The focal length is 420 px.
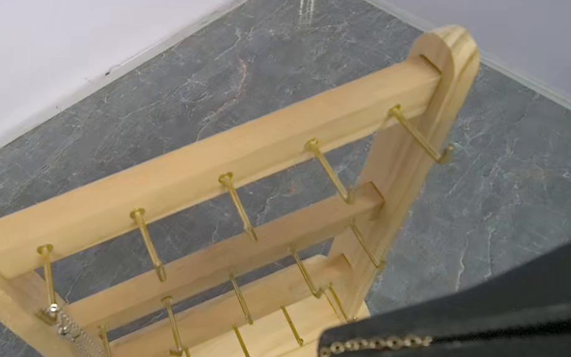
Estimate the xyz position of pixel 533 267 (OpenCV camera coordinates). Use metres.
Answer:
(0.045, 0.016, 0.096)

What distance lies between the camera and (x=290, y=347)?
38.6cm

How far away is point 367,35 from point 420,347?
2.013 ft

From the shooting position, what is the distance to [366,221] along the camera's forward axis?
29.3 centimetres

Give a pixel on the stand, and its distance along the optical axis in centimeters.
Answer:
(193, 180), 17.1 centimeters

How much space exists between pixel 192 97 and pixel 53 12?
0.218 metres

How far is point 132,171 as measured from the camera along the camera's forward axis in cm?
16.5

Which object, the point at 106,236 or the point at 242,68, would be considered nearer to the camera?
the point at 106,236

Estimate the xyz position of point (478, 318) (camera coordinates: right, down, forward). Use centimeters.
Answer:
(3.5, 2.5, 9.2)

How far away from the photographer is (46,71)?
1.769 ft

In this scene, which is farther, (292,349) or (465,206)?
(465,206)

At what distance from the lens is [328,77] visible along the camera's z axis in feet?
1.990

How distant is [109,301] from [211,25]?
1.743ft

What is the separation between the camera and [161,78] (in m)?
0.591

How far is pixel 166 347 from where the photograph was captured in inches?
11.81

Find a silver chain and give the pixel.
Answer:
[89, 347]

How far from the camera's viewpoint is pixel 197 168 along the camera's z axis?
0.561 ft

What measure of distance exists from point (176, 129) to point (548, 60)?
0.469m

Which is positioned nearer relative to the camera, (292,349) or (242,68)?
(292,349)
